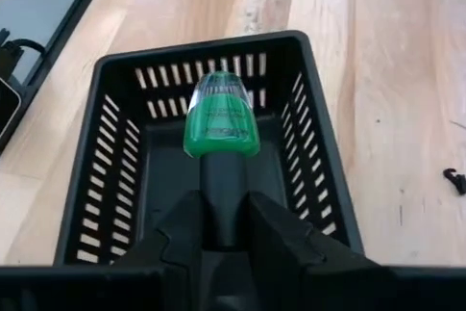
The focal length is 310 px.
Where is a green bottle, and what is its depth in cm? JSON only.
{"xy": [220, 124], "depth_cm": 10.2}
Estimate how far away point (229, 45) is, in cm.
15.9
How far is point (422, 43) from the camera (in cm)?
20.5
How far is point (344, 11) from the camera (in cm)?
23.3
